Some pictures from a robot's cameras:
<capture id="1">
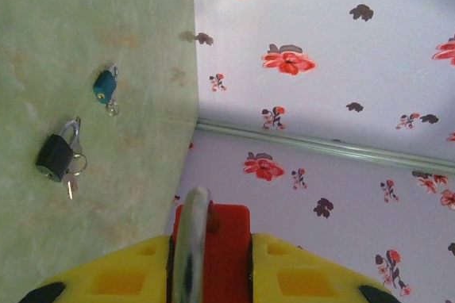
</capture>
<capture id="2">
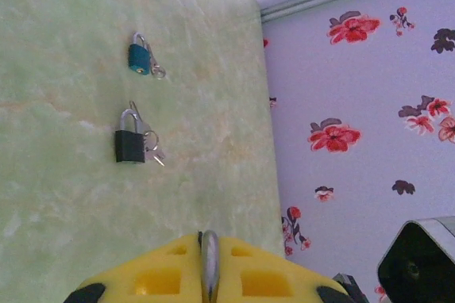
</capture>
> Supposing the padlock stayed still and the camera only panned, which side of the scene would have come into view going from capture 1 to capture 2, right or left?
left
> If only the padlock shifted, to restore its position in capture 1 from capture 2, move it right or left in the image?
left
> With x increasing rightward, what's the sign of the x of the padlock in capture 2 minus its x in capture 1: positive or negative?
positive
